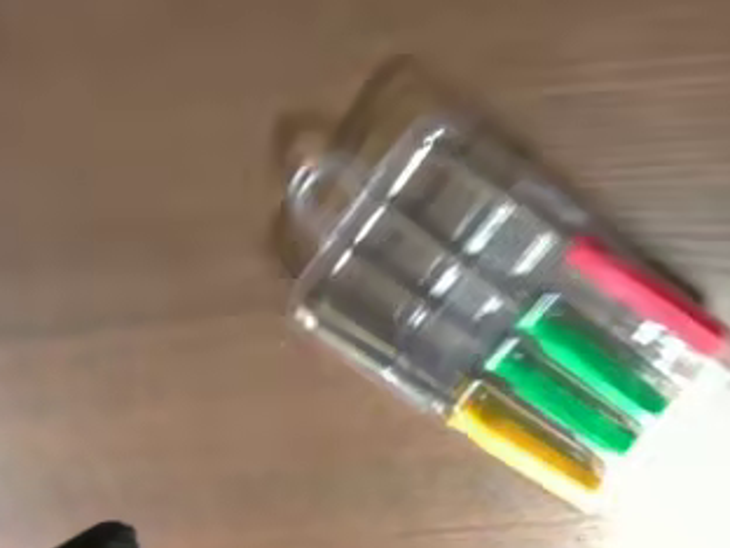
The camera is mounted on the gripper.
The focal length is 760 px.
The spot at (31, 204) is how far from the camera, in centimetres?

22.6 cm

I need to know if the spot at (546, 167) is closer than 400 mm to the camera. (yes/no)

yes

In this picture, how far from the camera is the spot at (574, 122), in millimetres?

204 mm

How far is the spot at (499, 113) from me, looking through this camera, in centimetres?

20.5 cm

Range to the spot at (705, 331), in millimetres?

210 mm

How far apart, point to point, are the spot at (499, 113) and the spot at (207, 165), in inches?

3.2 in

